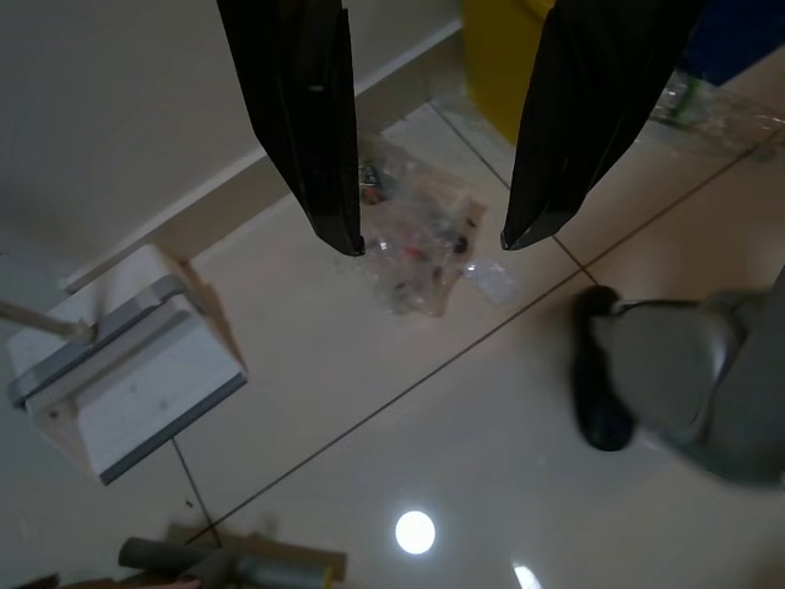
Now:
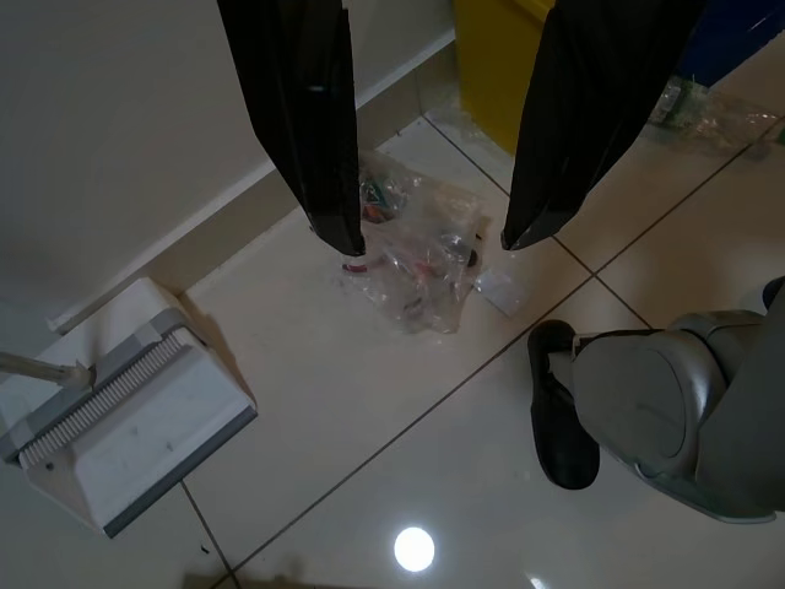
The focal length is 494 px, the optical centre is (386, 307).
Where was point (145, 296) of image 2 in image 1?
[148, 262]
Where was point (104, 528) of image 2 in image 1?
[100, 476]
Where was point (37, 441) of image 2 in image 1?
[42, 390]
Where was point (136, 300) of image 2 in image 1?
[140, 265]
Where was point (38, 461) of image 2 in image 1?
[43, 409]
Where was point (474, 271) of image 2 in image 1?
[463, 258]
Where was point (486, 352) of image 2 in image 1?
[470, 337]
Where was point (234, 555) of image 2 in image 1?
[216, 510]
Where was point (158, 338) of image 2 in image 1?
[157, 302]
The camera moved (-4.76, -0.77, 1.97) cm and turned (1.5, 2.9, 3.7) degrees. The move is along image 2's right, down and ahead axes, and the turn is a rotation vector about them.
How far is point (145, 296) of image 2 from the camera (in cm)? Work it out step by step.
In image 1: (148, 262)
Lens distortion: small
With the camera's turn undone = (148, 262) rotated by (-1.5, -2.9, -3.7) degrees = (115, 291)
Parallax in x = 115 - 145 = -30 px
Pixels from centre = 115 - 386 = -271 px
Depth = (focal length * move right - pixels from centre * move ahead) / parallax = (494 * (-4.76) - (-271) * 1.97) / (-30) = (-2351.44 - (-533.87)) / (-30) = -1817.57 / (-30) = 60.6 cm
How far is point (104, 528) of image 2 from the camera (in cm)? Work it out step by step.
In image 1: (100, 476)
Lens distortion: small
With the camera's turn undone = (100, 476) rotated by (-1.5, -2.9, -3.7) degrees = (75, 516)
Parallax in x = 75 - 104 = -29 px
Pixels from centre = 75 - 386 = -311 px
Depth = (focal length * move right - pixels from centre * move ahead) / parallax = (494 * (-4.76) - (-311) * 1.97) / (-29) = (-2351.44 - (-612.67)) / (-29) = -1738.77 / (-29) = 60.0 cm
